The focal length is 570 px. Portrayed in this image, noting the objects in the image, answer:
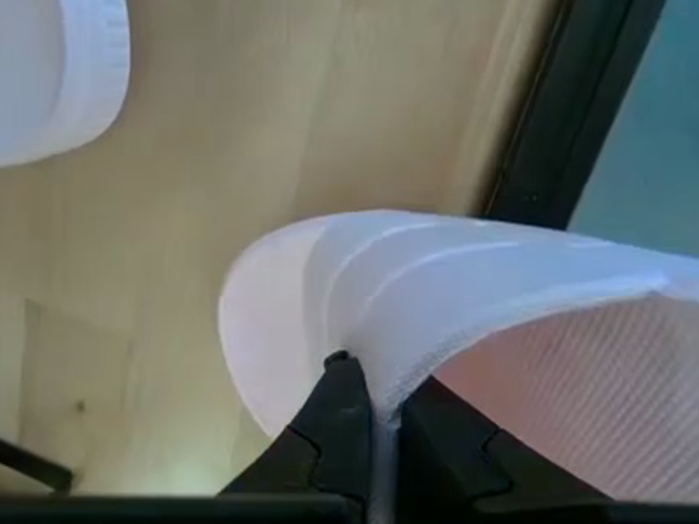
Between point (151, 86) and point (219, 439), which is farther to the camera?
point (219, 439)

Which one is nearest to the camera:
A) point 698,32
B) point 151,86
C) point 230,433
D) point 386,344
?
point 386,344

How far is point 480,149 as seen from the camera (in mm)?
155

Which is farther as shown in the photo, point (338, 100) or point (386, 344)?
point (338, 100)

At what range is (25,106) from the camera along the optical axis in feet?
0.564

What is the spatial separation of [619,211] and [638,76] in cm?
3.3

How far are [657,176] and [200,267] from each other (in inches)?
5.20

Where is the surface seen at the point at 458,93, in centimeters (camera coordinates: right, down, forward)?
(2.8, -4.4, 15.2)

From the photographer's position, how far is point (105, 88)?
0.163 metres

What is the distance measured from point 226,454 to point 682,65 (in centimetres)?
18.0

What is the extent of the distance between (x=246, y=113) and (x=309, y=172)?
0.025 metres

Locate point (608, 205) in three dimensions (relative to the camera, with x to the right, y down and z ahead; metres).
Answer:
(0.066, -0.014, 0.152)

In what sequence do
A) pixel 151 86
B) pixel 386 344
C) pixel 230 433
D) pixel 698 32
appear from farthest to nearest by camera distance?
pixel 230 433 → pixel 151 86 → pixel 698 32 → pixel 386 344

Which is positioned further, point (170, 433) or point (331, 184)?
point (170, 433)

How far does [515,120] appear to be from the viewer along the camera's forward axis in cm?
15.2

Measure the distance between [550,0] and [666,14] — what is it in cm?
2.6

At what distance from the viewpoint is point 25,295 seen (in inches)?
7.88

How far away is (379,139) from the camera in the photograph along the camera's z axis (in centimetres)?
15.9

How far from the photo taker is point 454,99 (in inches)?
6.01

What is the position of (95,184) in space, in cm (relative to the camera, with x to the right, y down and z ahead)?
(-8.4, -2.5, 18.1)

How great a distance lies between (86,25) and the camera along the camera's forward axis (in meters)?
0.149

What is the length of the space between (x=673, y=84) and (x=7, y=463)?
0.272 m

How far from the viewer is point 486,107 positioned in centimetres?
15.2
